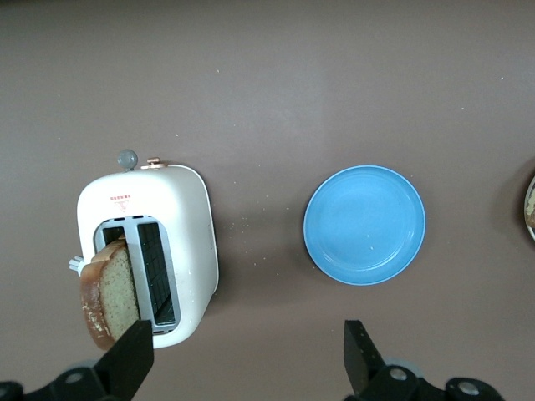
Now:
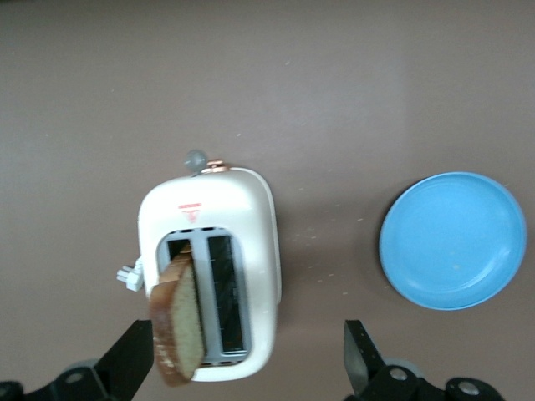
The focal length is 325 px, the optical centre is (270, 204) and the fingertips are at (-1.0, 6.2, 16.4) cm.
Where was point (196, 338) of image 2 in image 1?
[129, 311]
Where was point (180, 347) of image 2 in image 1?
[110, 315]
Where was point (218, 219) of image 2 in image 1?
[146, 208]
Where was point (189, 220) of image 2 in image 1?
[120, 210]
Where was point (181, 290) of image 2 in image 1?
[112, 268]
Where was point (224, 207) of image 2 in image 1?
[150, 198]
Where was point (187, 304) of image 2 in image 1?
[118, 281]
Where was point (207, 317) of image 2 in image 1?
[140, 293]
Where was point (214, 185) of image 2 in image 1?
[141, 179]
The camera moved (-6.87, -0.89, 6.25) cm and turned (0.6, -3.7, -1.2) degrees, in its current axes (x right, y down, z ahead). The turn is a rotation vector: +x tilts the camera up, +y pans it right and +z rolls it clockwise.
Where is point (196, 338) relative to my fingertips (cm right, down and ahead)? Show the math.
In image 1: (129, 311)
Lens distortion: small
Corrected for the turn = (129, 311) rotated by (-0.6, 3.7, 1.2) degrees = (151, 309)
Shift in x = 151 - 196 = -45 px
Pixels from centre = 151 - 270 = -119 px
Depth = (focal length * move right - pixels from centre * move ahead) / shift = (325 * (-6.87) - (-119) * 6.25) / (-45) = (-2232.75 - (-743.75)) / (-45) = -1489 / (-45) = 33.1 cm
Right of the camera ≈ -7.6 cm
Down from the camera ≈ 13.8 cm
From the fingertips = (right, down, depth) - fingertips = (-7.6, 13.8, 33.1) - (-1.0, 6.2, 16.4) = (-6.6, 7.6, 16.7) cm
Would the fingertips close on that exact spot? no
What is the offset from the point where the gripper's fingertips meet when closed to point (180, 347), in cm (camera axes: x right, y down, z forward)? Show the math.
In image 1: (110, 315)
Lens distortion: small
Corrected for the turn = (110, 315) rotated by (-0.6, 3.7, 1.2) degrees = (133, 312)
Shift in x = 133 - 180 = -47 px
Pixels from centre = 133 - 270 = -137 px
Depth = (focal length * move right - pixels from centre * move ahead) / shift = (325 * (-6.87) - (-137) * 6.25) / (-47) = (-2232.75 - (-856.25)) / (-47) = -1376.5 / (-47) = 29.3 cm
Right of the camera = (x - centre x) * depth / focal length = (180 - 270) * 29.3 / 325 = -8.1 cm
Down from the camera = (y - centre y) * depth / focal length = (347 - 204) * 29.3 / 325 = 12.9 cm
From the fingertips = (right, down, depth) - fingertips = (-8.1, 12.9, 29.3) - (-1.0, 6.2, 16.4) = (-7.1, 6.7, 12.9) cm
Would the fingertips close on that exact spot? no
